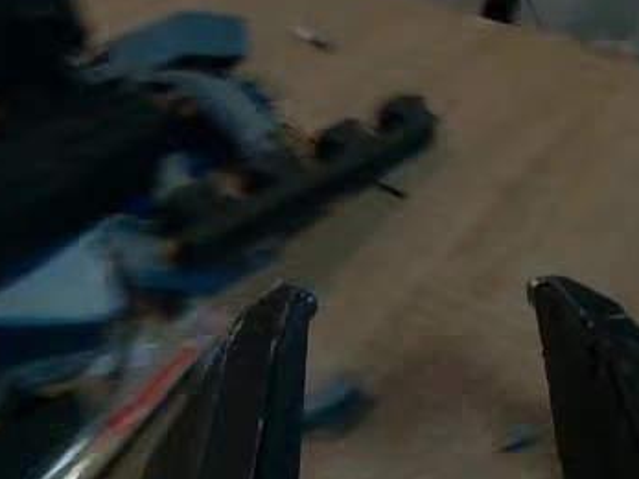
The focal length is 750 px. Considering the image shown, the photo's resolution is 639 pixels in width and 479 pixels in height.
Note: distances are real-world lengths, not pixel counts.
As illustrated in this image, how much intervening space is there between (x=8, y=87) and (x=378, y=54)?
261 millimetres

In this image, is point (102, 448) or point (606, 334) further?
point (102, 448)

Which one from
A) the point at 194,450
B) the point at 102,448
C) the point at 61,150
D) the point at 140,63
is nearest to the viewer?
the point at 194,450

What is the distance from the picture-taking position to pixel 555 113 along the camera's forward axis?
49.3cm

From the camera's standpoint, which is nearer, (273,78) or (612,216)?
(612,216)

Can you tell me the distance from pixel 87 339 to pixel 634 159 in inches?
13.15

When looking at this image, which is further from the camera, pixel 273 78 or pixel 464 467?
pixel 273 78

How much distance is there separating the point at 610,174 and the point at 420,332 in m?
0.18

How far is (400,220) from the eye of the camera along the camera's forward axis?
15.58 inches

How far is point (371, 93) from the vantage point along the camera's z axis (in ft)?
1.66

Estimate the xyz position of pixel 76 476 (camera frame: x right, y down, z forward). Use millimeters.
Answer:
(-84, 81, 267)

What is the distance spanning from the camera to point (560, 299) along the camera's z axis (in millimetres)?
99

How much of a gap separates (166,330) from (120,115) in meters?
0.14

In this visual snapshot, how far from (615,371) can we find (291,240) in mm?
301

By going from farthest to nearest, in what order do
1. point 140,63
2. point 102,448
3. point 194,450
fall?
point 140,63
point 102,448
point 194,450

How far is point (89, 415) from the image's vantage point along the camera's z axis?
0.29m

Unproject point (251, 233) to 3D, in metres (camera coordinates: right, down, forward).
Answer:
(-0.031, -0.003, 0.344)

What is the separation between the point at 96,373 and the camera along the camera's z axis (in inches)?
12.17

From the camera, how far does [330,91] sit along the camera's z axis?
50.4 cm

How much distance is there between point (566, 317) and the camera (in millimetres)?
96

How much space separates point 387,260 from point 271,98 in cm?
17.0

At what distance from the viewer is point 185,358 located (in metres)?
0.31

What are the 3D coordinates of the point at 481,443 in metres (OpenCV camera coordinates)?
(0.062, 0.078, 0.290)
